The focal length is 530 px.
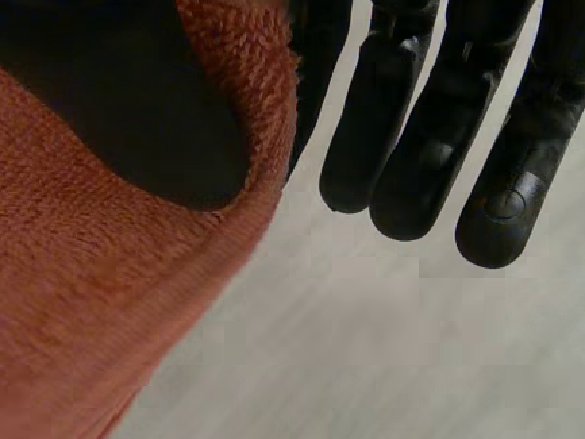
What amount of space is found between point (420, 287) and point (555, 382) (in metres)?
0.17

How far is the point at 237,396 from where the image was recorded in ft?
1.65

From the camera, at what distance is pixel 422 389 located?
52.1 centimetres

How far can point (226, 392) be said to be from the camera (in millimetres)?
503

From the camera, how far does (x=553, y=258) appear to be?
23.06 inches

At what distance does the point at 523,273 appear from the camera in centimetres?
57.7

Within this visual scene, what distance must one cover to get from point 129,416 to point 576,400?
17.76 inches

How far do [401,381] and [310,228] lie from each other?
7.23 inches

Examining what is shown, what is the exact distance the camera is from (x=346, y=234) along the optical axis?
57.0 centimetres

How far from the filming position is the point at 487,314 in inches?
21.85

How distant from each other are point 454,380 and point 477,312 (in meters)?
0.08

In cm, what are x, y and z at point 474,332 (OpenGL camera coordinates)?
(19.3, -12.0, -54.6)

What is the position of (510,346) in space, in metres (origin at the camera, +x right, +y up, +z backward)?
(0.231, -0.135, -0.545)

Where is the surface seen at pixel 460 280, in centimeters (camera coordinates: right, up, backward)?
(18.2, -6.6, -56.5)

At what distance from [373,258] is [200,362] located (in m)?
0.21

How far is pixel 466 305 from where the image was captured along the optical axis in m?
0.56

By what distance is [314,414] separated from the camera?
50.4 centimetres

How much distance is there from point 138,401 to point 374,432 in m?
0.23
